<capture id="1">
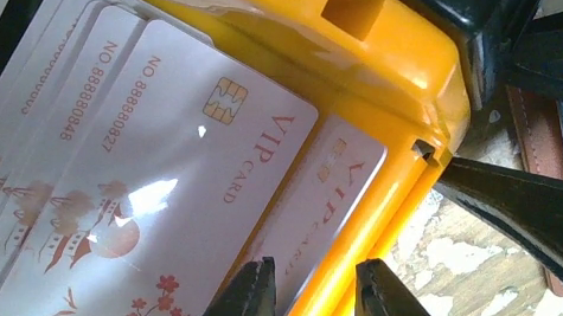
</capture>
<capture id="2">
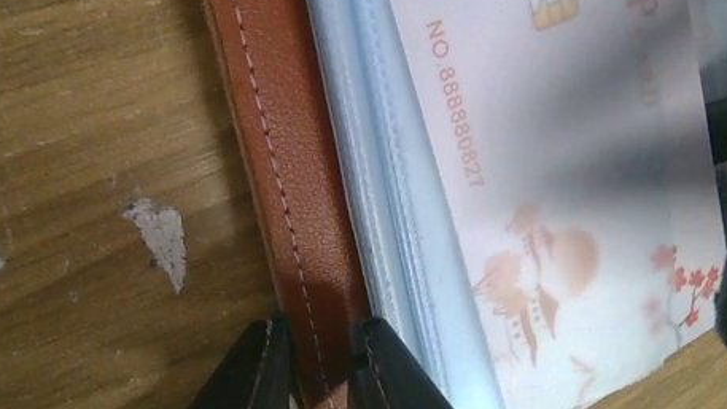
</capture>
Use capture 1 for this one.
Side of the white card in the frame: left.
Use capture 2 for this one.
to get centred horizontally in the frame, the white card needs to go left.
